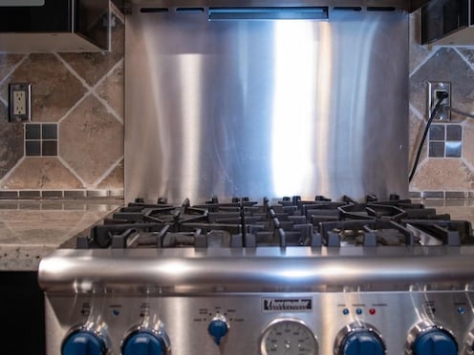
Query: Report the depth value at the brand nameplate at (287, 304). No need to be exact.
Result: 1.5 m
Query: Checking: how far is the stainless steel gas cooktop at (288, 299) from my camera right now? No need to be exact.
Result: 1.5 m
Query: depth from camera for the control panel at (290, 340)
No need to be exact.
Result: 1.5 m
